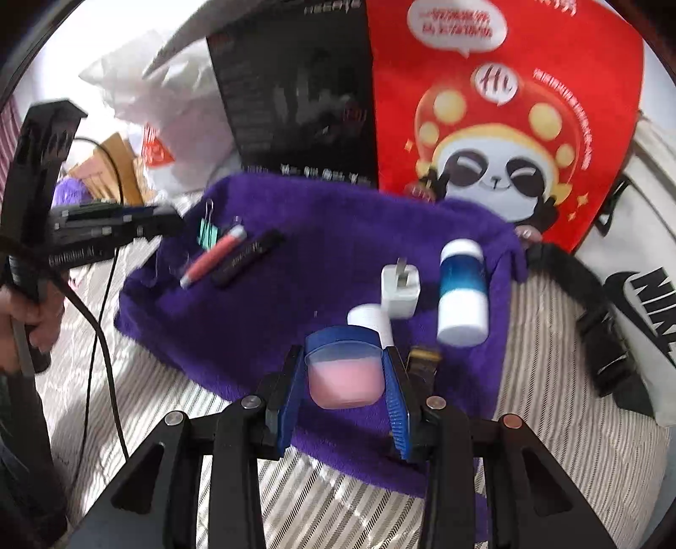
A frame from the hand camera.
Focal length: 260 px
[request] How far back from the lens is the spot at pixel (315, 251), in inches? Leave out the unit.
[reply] 9.4
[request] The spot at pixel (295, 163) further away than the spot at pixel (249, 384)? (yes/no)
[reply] Yes
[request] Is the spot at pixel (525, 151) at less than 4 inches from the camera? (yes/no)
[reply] No
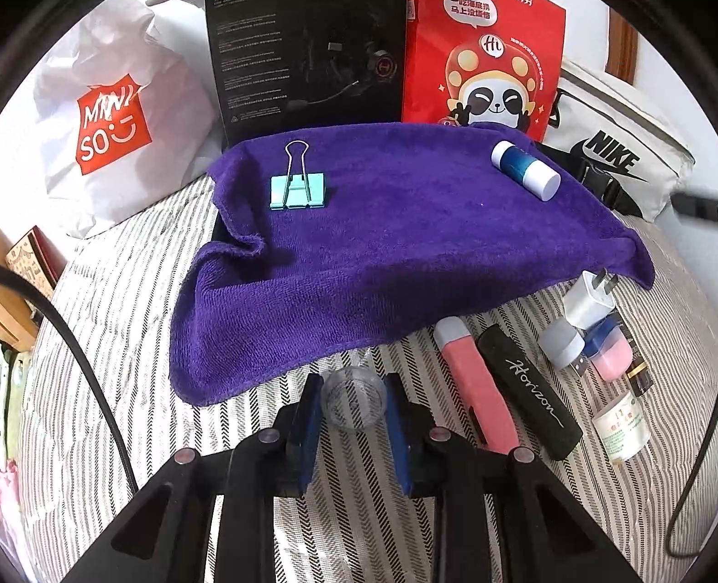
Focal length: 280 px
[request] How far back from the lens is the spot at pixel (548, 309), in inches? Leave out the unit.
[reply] 6.0
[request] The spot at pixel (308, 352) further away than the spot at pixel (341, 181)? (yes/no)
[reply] No
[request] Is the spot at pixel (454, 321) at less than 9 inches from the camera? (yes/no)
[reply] Yes
